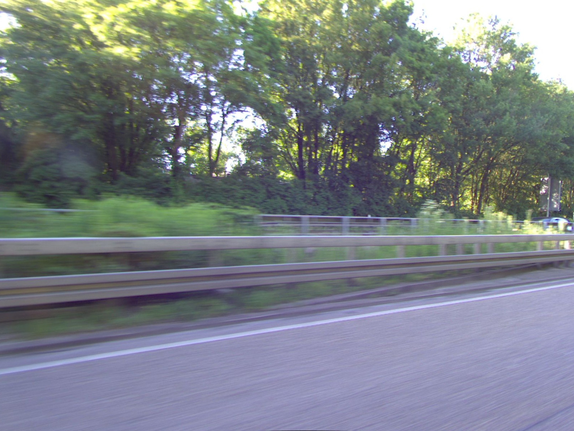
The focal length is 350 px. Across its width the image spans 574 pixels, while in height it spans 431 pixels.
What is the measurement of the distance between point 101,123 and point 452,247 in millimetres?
19558

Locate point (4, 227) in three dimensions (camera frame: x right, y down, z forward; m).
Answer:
(-4.37, 0.18, 5.76)

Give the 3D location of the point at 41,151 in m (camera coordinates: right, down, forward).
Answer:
(-13.36, -3.35, 20.19)

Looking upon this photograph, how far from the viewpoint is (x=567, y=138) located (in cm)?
3469

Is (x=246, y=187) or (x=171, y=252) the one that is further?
(x=246, y=187)

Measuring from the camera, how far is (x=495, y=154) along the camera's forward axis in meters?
38.6

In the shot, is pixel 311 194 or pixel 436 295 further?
pixel 311 194

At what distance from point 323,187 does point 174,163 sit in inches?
448

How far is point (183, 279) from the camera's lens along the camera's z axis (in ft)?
16.7

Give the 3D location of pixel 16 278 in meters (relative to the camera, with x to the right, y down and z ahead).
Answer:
(-3.65, 0.82, 5.02)

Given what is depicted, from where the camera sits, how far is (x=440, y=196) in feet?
112

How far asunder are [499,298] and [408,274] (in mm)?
1780

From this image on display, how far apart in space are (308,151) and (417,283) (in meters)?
29.6

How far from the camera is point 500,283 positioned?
802cm

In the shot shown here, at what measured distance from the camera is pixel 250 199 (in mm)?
24803

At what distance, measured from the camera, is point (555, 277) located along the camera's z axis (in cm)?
904

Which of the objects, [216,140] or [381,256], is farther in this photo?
[216,140]

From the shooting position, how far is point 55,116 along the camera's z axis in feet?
60.7

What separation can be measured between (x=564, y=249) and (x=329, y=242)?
27.2ft

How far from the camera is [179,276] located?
500 centimetres

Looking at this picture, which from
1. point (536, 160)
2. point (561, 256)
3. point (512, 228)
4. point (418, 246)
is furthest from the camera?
point (536, 160)

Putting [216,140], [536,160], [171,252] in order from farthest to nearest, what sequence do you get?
1. [536,160]
2. [216,140]
3. [171,252]

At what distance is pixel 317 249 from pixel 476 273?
405 cm
